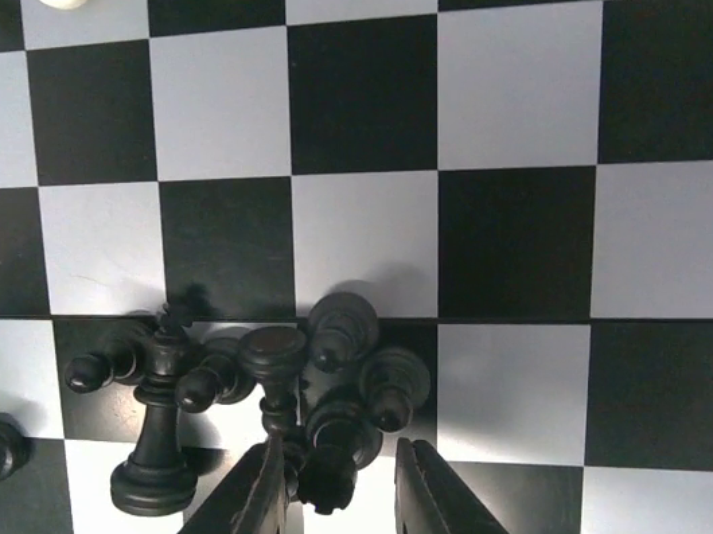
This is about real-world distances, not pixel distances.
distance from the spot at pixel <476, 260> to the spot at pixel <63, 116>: 10.0cm.
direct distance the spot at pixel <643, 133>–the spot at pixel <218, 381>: 9.8cm.
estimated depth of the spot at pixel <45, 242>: 12.4cm.
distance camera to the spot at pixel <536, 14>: 10.7cm.
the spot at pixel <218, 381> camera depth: 10.4cm.
